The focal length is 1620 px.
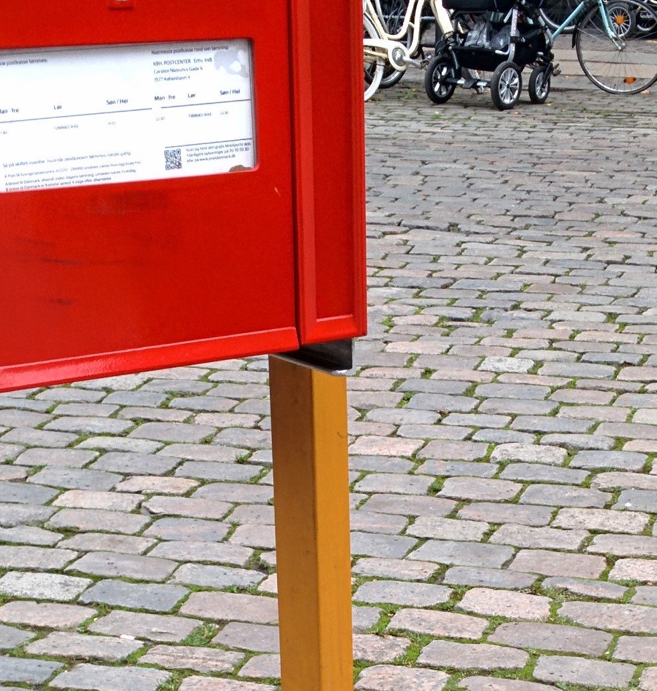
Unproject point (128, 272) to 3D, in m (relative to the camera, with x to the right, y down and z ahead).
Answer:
(-0.23, -0.08, 1.90)

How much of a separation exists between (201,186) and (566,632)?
2284mm

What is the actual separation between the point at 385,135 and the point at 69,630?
753 cm

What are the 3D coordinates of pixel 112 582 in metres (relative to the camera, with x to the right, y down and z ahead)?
(-0.56, 0.62, 4.28)

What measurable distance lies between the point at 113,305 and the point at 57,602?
241cm

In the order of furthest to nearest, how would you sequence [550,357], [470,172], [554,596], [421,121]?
[421,121] → [470,172] → [550,357] → [554,596]

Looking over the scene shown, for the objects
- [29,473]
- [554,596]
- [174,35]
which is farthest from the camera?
[29,473]

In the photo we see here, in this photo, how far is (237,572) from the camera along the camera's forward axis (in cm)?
431

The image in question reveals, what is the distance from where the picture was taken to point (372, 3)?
12378 millimetres

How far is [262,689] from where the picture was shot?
3.67 meters

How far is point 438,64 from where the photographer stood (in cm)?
1209

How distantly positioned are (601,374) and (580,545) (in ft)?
5.32

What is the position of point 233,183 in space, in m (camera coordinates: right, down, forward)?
(-0.11, -0.19, 1.95)

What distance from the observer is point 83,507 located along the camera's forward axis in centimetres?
481

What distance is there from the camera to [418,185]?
9.48m

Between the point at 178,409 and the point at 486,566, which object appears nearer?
the point at 486,566

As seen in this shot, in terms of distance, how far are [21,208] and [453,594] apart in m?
2.52

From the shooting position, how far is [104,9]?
181 cm

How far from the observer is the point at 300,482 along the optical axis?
7.04ft

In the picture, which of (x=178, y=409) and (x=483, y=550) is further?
(x=178, y=409)

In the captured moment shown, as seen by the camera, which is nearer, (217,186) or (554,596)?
(217,186)

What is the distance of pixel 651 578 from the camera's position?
4197mm

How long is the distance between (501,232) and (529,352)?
84.2 inches
